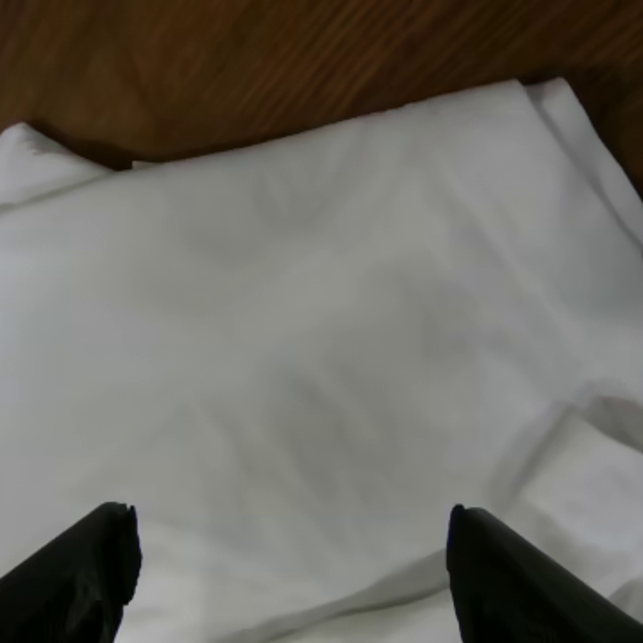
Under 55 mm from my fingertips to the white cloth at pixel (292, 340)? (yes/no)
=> No
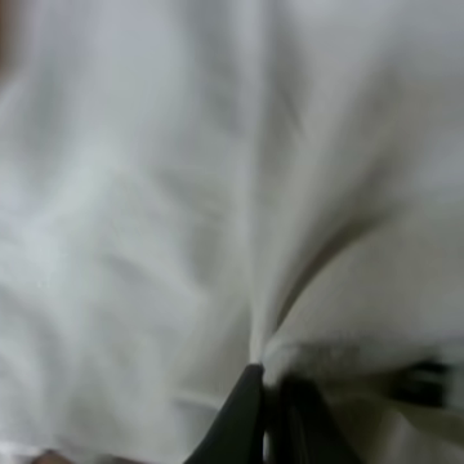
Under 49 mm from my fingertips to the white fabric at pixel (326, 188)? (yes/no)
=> No
